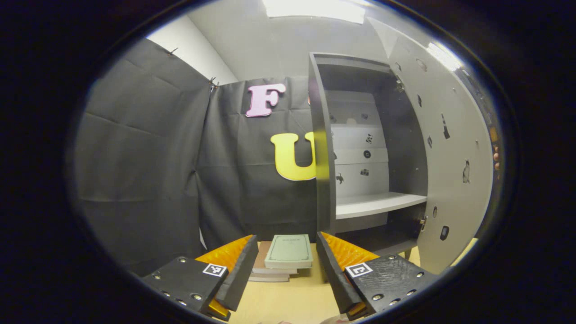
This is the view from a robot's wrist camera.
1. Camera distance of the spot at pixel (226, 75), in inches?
72.0 inches.
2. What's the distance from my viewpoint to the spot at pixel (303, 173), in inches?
33.9 inches.
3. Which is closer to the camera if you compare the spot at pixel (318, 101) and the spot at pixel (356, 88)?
The spot at pixel (318, 101).
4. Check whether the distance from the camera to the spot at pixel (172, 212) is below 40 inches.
Yep.
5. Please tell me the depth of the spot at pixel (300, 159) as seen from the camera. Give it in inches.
35.0 inches.
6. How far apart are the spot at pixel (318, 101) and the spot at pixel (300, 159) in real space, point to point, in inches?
19.9 inches.
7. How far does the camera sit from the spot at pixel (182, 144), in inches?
30.1 inches.
